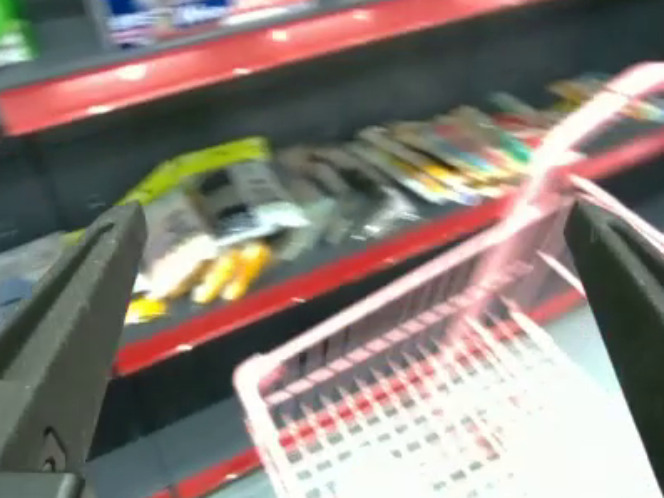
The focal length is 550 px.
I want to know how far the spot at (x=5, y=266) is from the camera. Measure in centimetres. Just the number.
86.9
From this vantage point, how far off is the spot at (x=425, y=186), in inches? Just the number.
40.4
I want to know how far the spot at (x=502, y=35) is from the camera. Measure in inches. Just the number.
45.9
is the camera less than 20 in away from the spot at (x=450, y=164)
no
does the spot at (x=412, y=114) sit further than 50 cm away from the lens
yes
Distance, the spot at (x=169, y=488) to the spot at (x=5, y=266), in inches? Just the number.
20.3
